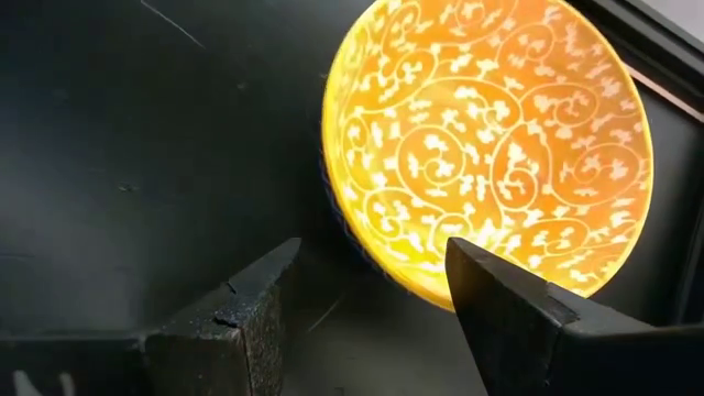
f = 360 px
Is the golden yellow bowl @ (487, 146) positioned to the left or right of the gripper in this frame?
Right.
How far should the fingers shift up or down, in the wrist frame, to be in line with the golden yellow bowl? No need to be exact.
2 centimeters up.
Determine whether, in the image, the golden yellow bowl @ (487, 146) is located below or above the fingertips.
Above.
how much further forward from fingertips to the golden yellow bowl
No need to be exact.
~6 centimeters.
